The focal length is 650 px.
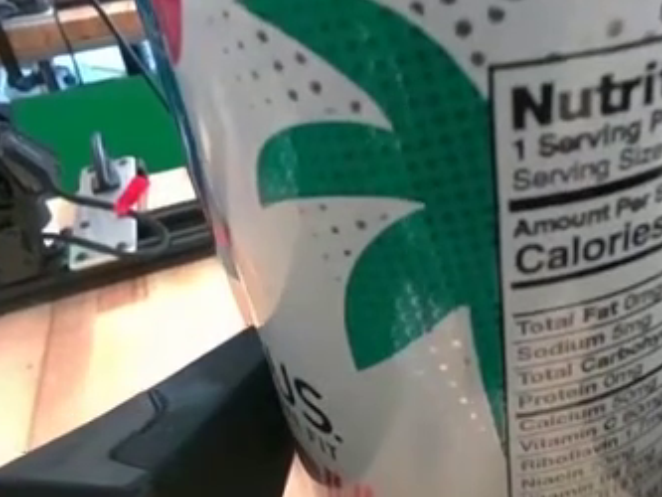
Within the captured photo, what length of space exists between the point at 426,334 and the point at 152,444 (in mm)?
29

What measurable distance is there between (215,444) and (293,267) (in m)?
0.023

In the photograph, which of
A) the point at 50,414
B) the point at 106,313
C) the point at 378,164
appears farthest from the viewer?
the point at 106,313

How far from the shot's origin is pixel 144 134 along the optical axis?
142.2cm

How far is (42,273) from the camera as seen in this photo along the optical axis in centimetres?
52.9

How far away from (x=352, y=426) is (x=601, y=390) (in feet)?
0.092

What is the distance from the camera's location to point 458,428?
0.227ft

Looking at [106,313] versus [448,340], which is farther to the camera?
[106,313]

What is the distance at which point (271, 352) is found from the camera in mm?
81

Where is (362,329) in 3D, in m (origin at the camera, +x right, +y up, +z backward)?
(0.003, -0.008, -0.066)

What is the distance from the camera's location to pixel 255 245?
0.069 m

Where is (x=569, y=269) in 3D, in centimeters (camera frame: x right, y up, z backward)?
(2.2, -0.2, -5.7)

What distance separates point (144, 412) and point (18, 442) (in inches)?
15.26

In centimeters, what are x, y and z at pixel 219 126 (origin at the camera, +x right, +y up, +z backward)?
(-1.0, 1.1, -6.3)

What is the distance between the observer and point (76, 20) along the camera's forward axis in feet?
4.498

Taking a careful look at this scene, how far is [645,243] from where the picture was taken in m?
0.057

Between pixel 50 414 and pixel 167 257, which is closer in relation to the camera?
pixel 50 414

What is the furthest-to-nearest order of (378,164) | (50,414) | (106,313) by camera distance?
(106,313), (50,414), (378,164)

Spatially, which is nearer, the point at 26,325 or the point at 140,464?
the point at 140,464

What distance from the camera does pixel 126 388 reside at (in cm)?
43.5

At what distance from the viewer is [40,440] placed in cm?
41.2
